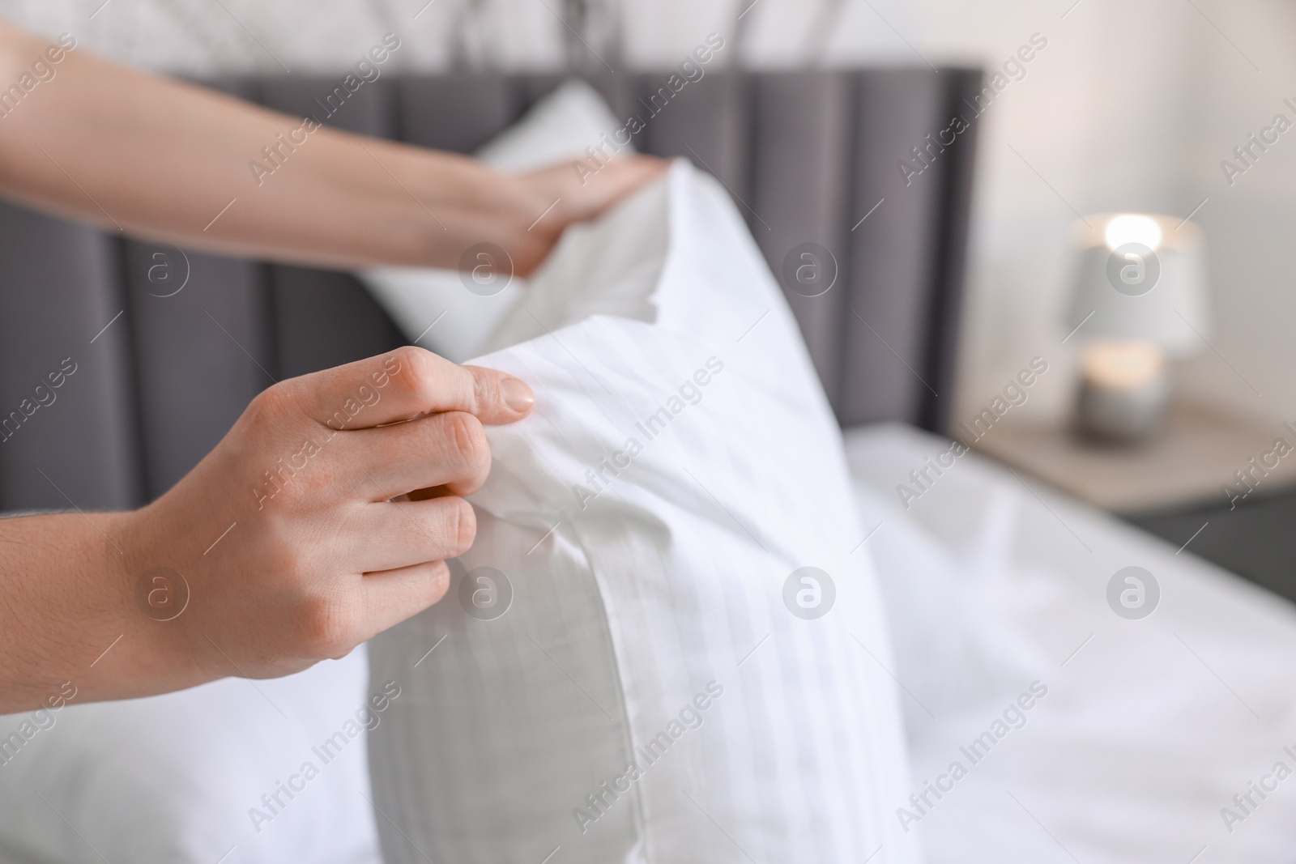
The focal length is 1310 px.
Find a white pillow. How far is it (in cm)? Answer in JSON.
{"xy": [447, 287], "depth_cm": 158.4}
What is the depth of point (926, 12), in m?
1.965
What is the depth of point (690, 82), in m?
1.734
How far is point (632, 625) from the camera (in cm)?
84.0
